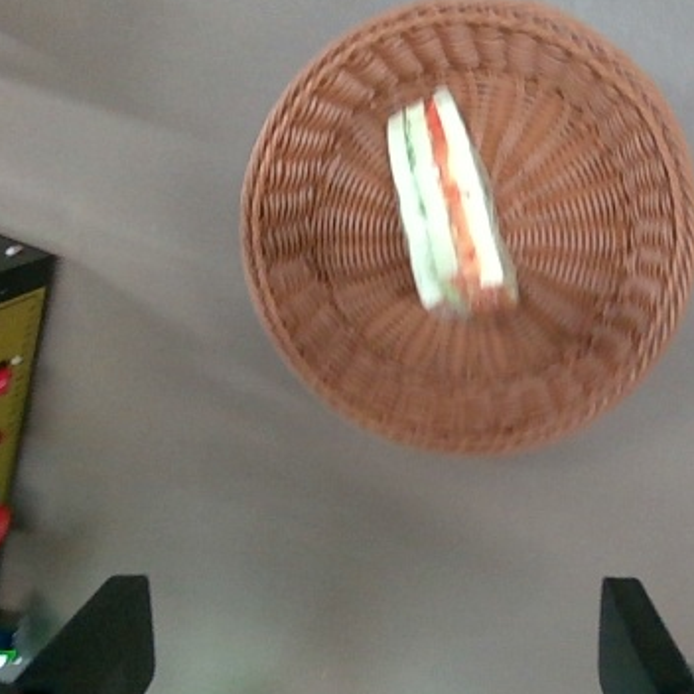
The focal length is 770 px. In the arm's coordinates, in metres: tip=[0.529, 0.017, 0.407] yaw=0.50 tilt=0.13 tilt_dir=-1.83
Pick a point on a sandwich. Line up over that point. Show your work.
Sandwich: at (450, 204)
Going straight down, the gripper lands at: (459, 310)
Offset right in the image ≈ -0.007 m
Offset up in the image ≈ 0.056 m
Image right, in the arm's axes = (cos(yaw), sin(yaw)) = (cos(0.50), sin(0.50)) = (0.878, 0.479)
Image up, in the arm's axes = (-sin(yaw), cos(yaw)) = (-0.479, 0.878)
Move = offset right · image right + offset up · image up = -0.007 · (0.878, 0.479) + 0.056 · (-0.479, 0.878) = (-0.033, 0.046) m
Goal = tip + move = (0.529, 0.017) + (-0.033, 0.046) = (0.496, 0.063) m
Distance to move = √((-0.033)² + 0.046²) = 0.057 m
Lined up already (within 0.02 m)? 0.057 ≥ 0.02, so no
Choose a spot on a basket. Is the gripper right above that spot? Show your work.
Basket: at (590, 312)
Going straight down, the gripper lands at: (459, 310)
Offset right in the image ≈ 0.085 m
Offset up in the image ≈ -0.026 m
Image right, in the arm's axes = (cos(yaw), sin(yaw)) = (cos(0.50), sin(0.50)) = (0.878, 0.479)
Image up, in the arm's axes = (-sin(yaw), cos(yaw)) = (-0.479, 0.878)
Move = offset right · image right + offset up · image up = 0.085 · (0.878, 0.479) + (-0.026) · (-0.479, 0.878) = (0.087, 0.018) m
Goal = tip + move = (0.529, 0.017) + (0.087, 0.018) = (0.616, 0.035) m
Distance to move = √(0.087² + 0.018²) = 0.089 m
Lined up (within 0.02 m)? 0.089 ≥ 0.02, so no
